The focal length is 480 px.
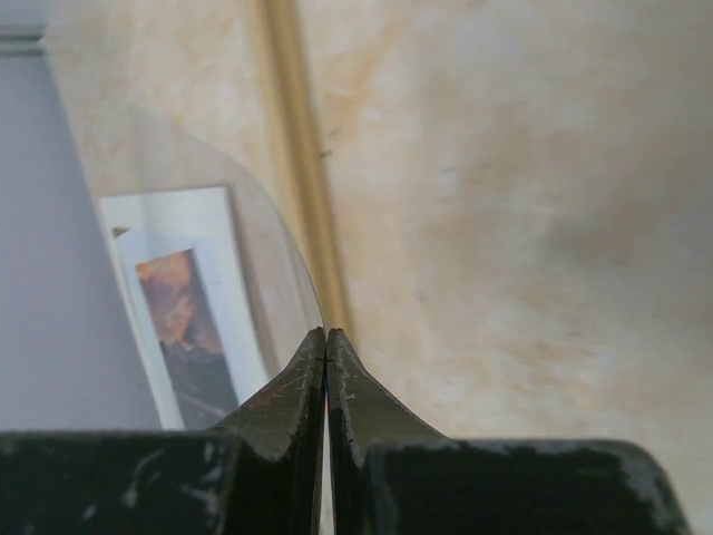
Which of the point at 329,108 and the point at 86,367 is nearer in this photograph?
the point at 329,108

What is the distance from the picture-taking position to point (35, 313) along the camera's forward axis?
2.132 feet

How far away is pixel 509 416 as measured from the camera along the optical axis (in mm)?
187

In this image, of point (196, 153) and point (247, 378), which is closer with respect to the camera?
point (196, 153)

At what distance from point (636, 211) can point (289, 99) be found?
160 millimetres

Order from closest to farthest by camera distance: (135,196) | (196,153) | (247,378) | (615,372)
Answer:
1. (615,372)
2. (196,153)
3. (247,378)
4. (135,196)

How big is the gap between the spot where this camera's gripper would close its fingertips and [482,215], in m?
0.070

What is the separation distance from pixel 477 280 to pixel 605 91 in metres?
0.075

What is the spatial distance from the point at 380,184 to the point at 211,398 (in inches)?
13.05

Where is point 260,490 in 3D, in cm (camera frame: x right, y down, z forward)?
(-0.9, 2.0, 4.3)

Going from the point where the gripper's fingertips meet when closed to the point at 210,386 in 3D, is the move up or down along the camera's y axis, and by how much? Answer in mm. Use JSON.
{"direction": "down", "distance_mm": 90}

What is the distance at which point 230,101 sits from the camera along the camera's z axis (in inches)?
11.08

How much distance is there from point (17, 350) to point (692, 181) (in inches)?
30.05

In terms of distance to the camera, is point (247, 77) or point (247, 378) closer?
point (247, 77)

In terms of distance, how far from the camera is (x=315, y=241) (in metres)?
0.245

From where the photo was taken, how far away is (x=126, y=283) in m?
0.599

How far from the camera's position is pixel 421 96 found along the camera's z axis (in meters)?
0.176

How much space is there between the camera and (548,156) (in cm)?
14.7

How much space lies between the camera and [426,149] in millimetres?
181

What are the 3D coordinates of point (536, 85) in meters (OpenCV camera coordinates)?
(0.053, -0.054, 0.144)

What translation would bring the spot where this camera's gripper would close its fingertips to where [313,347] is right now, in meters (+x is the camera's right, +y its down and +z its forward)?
(-0.002, -0.001, -0.026)

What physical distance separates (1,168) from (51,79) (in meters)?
0.145

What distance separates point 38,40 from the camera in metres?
0.642

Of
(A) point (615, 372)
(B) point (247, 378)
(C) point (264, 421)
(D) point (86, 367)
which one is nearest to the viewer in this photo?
(C) point (264, 421)

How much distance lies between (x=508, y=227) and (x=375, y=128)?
0.230ft

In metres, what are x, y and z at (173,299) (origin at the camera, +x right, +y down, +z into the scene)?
(-0.178, 0.031, 0.460)

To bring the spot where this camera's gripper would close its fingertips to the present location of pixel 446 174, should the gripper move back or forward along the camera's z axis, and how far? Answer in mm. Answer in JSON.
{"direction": "forward", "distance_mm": 29}
